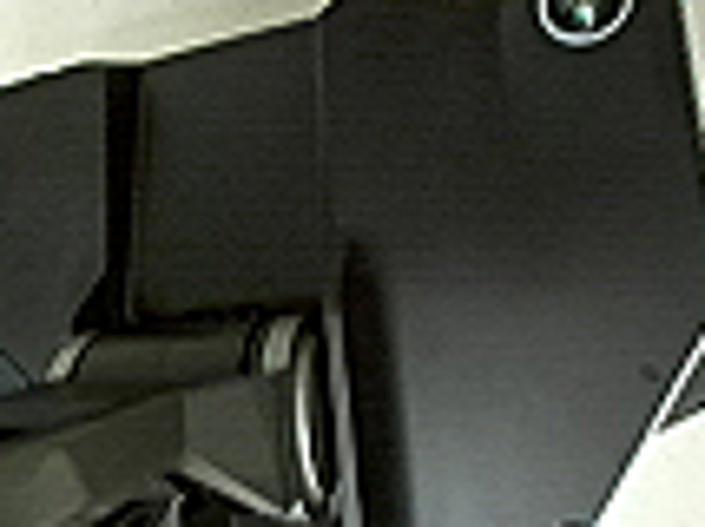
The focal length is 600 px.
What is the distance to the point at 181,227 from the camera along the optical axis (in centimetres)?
48.3

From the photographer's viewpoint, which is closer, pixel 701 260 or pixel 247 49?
pixel 701 260

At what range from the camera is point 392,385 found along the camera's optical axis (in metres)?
0.39

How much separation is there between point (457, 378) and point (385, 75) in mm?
211

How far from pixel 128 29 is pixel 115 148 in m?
0.37

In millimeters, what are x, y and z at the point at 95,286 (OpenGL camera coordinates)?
(-206, -19, -456)

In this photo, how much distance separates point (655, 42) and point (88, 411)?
15.10 inches

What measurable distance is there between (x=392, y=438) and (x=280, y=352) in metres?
0.10

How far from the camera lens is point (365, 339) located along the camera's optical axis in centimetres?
39.4

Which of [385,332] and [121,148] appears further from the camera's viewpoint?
[121,148]

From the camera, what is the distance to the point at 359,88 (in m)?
0.42

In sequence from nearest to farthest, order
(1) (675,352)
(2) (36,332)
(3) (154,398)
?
1. (3) (154,398)
2. (1) (675,352)
3. (2) (36,332)

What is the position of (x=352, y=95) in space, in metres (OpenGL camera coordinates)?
(-0.001, 0.118, -0.423)

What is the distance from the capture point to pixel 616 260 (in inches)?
15.11

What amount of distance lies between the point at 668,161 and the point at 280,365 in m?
0.26

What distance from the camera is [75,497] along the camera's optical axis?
17.3 cm

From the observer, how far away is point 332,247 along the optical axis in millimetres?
410

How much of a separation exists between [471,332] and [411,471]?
0.312ft

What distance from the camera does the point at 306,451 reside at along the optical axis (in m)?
0.33

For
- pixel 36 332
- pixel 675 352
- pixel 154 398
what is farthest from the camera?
pixel 36 332

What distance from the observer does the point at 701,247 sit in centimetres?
37.5

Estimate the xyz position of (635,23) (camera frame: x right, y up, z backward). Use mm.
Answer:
(172, 148, -394)

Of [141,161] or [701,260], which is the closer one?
[701,260]
